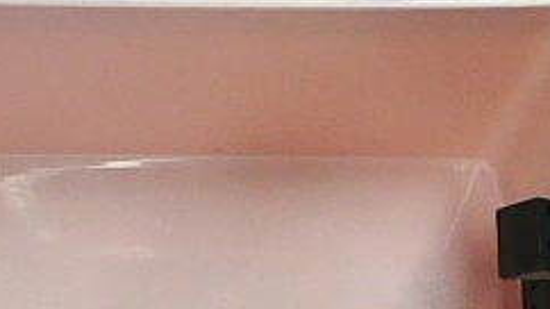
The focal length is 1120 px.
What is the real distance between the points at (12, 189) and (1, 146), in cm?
1.9
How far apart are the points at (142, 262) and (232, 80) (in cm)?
8.3
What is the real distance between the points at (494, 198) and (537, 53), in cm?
7.6
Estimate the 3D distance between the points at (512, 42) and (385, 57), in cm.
4.9
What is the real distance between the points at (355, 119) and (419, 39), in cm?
5.4
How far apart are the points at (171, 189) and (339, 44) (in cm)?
10.2
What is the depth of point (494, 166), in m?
0.481
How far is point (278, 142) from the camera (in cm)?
47.5
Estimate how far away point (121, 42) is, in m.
0.416
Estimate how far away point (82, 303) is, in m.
0.438
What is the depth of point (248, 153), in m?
0.480
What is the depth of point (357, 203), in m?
0.473
